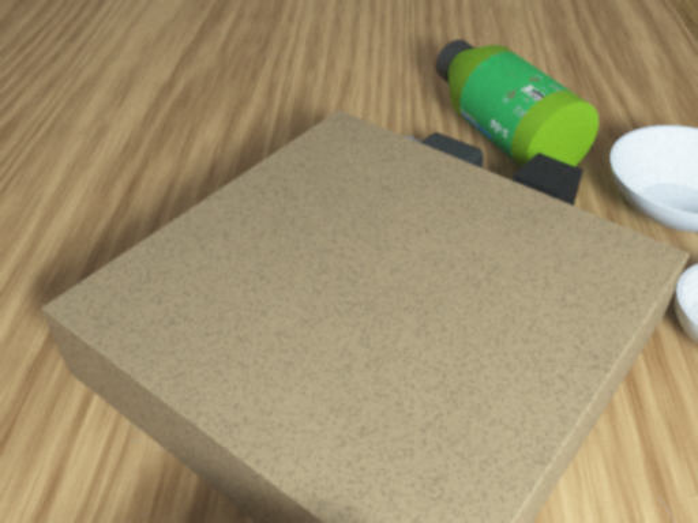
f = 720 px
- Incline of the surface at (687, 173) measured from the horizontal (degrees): 42
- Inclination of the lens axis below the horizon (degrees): 43
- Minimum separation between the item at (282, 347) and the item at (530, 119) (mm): 52
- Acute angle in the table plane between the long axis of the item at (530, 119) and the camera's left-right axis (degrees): 63
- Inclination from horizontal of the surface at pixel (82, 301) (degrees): 0
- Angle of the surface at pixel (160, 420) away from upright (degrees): 0
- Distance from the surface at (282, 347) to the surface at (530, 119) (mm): 218
